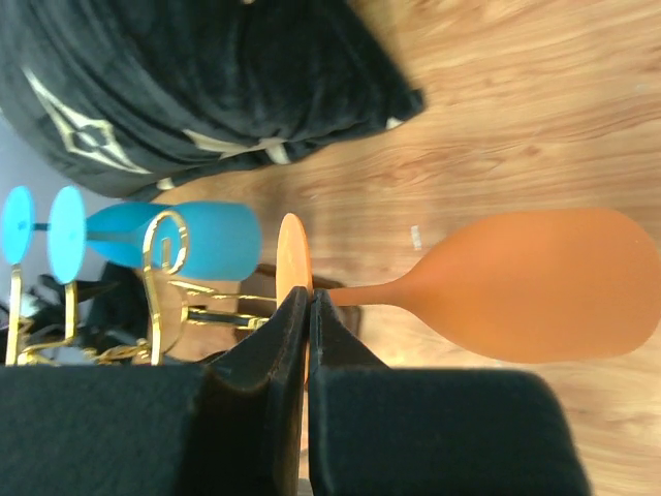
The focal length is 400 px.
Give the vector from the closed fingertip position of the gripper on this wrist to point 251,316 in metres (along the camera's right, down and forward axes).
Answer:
(-0.093, 0.074, 0.376)

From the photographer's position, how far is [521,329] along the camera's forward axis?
182 millimetres

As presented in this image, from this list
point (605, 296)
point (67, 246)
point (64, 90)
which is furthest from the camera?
point (64, 90)

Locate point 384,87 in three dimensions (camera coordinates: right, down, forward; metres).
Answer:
(0.061, -0.170, 0.430)

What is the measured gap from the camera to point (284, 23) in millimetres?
397

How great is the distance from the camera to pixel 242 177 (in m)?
0.622

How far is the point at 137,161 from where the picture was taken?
54.2 centimetres

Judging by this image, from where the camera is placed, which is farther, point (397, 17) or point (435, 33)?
point (397, 17)

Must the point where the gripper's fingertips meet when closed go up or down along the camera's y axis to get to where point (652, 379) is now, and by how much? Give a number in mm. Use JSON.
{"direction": "down", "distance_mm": 78}

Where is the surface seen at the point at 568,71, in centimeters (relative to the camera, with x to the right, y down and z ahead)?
(20.7, -14.9, 34.1)

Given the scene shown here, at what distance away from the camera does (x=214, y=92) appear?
1.323 feet

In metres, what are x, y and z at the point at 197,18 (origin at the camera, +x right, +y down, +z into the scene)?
(-0.119, -0.208, 0.364)

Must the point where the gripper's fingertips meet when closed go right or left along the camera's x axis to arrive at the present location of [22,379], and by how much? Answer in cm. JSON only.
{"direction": "left", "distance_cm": 1.9}

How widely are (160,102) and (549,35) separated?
0.374m

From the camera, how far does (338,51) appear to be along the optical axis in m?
0.418

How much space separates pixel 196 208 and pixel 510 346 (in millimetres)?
307

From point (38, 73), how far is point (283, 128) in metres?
0.284

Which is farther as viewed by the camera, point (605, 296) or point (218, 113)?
point (218, 113)

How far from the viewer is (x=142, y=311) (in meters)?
0.768

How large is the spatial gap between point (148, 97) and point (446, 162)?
1.023 ft

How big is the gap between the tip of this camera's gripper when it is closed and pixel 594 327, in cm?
13.5

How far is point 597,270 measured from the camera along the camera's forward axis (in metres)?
0.181

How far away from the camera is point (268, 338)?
0.094 metres

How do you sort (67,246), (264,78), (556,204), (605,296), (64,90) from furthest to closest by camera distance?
1. (64,90)
2. (264,78)
3. (556,204)
4. (67,246)
5. (605,296)

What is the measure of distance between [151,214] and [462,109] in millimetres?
355

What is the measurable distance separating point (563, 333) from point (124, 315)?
767 millimetres

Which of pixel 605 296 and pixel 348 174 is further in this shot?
pixel 348 174
